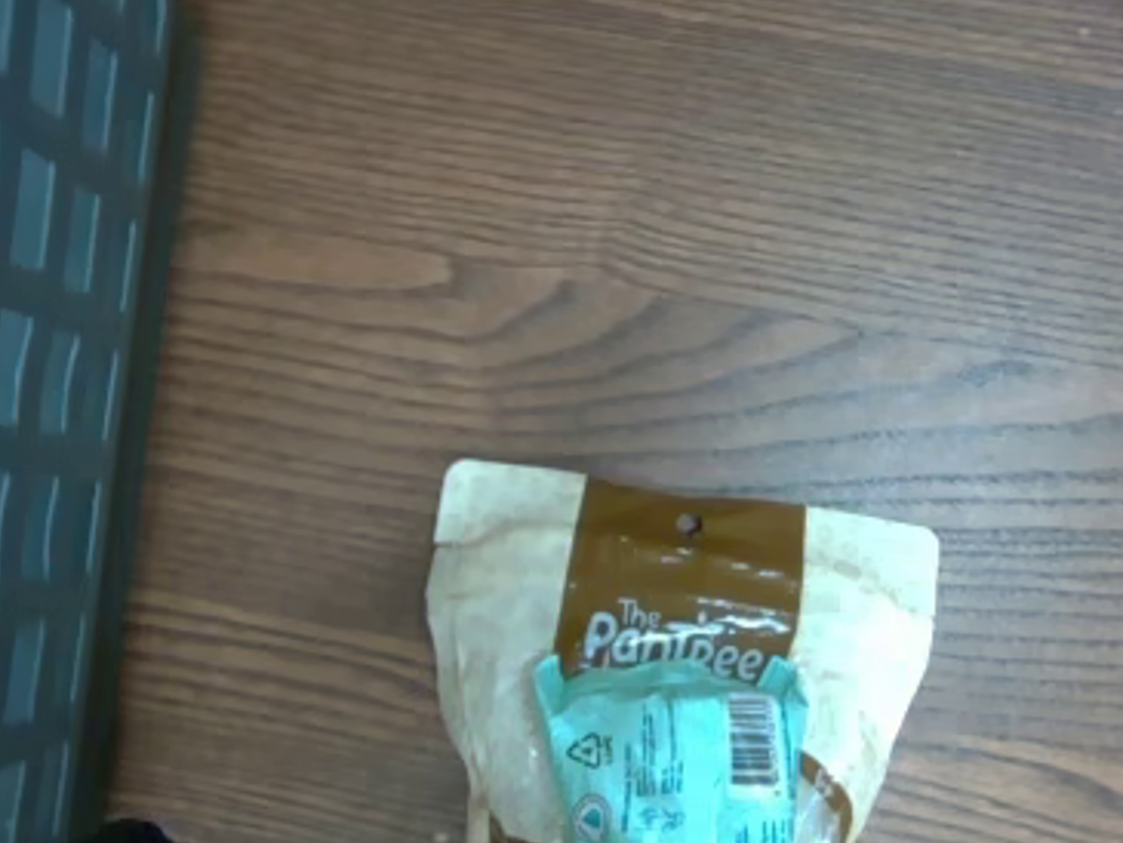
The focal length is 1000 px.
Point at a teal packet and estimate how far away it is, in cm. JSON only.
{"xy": [672, 736], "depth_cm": 26.6}
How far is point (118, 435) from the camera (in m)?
0.284
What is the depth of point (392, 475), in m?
0.318
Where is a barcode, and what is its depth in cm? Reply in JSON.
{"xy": [755, 709], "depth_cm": 27.5}
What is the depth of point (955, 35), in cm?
31.7
